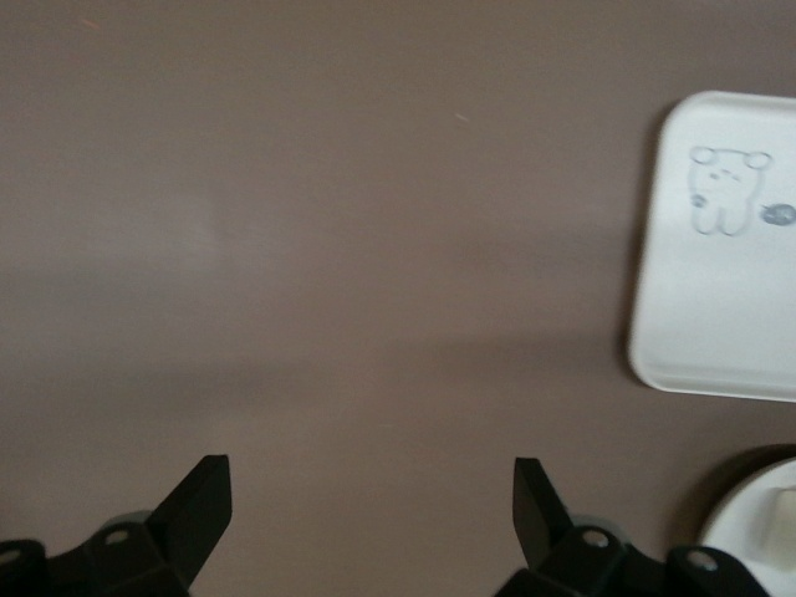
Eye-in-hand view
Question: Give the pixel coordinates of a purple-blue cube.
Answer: I can't tell, because I don't see any purple-blue cube.

